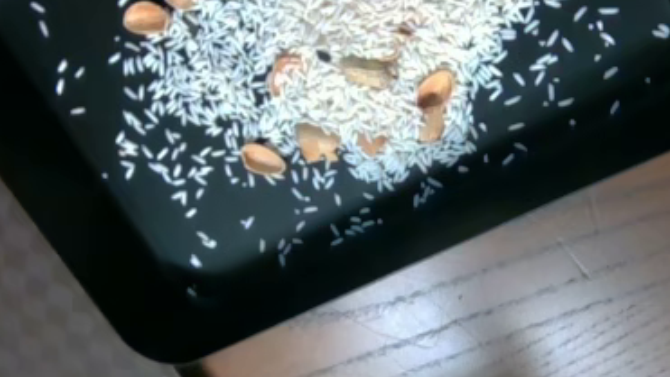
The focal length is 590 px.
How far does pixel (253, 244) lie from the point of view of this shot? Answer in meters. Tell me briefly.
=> Pixel (253, 244) sits 0.28 meters from the camera.
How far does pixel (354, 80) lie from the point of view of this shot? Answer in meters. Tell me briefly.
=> Pixel (354, 80) sits 0.24 meters from the camera.
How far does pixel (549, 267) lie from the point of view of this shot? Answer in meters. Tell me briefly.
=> Pixel (549, 267) sits 0.26 meters from the camera.
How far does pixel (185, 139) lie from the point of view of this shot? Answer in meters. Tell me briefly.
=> Pixel (185, 139) sits 0.27 meters from the camera.
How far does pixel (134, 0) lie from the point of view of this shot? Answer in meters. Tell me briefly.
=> Pixel (134, 0) sits 0.25 meters from the camera.
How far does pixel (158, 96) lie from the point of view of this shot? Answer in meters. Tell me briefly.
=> Pixel (158, 96) sits 0.27 meters from the camera.
